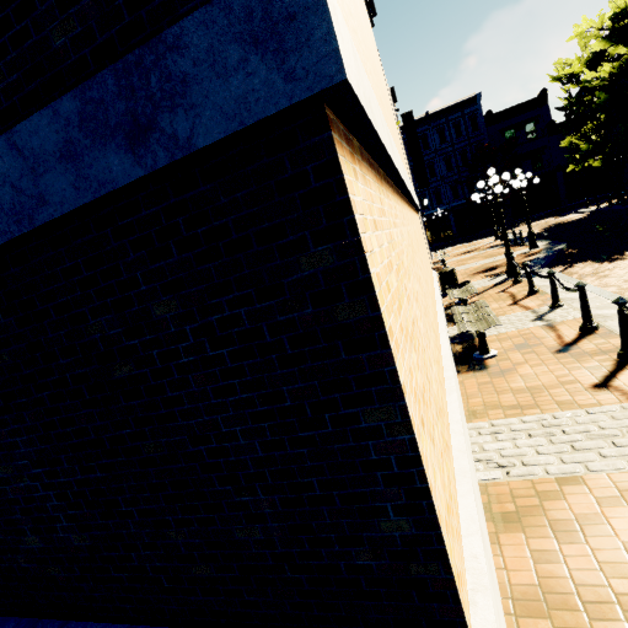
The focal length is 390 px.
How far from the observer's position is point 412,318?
2.57 m

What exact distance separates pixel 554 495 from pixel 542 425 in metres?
1.23

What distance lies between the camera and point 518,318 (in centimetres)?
902

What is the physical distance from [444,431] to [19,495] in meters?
2.82

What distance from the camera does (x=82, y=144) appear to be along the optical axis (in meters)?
1.53

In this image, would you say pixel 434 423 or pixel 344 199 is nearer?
pixel 344 199

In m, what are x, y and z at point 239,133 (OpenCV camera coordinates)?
(-0.26, -0.63, 1.39)

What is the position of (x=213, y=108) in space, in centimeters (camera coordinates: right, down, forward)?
(-35, -70, 136)

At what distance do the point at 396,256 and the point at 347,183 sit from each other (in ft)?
3.95

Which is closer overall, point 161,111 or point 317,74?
point 317,74

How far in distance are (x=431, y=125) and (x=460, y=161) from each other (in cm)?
489

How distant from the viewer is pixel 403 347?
183cm

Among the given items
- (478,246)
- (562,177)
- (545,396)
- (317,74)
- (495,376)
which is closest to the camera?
(317,74)

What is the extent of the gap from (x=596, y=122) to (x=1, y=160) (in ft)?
119

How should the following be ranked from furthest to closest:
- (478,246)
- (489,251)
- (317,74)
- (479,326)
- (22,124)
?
1. (478,246)
2. (489,251)
3. (479,326)
4. (22,124)
5. (317,74)

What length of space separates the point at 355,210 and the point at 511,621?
2906 mm

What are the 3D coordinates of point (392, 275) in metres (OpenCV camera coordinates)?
(0.41, -0.19, 2.09)

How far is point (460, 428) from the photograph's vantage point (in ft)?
11.4

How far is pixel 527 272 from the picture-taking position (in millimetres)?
10854

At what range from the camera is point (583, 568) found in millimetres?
2830

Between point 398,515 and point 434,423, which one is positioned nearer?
point 398,515

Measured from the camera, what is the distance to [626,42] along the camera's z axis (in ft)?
63.8

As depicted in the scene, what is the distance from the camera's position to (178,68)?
4.48 feet
